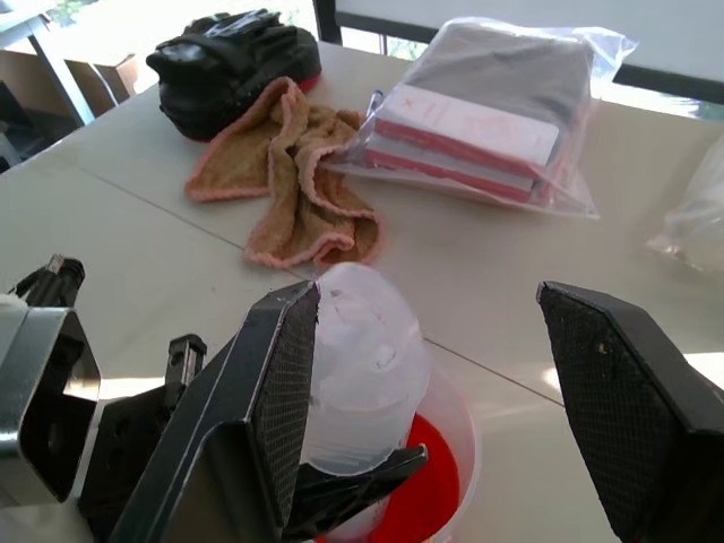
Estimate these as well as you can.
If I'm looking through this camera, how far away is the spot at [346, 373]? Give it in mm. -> 128 mm
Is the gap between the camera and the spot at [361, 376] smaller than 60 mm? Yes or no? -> No
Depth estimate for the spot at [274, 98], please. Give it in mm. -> 534 mm
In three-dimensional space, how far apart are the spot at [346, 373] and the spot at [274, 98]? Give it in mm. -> 479 mm
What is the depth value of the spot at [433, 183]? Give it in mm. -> 416 mm
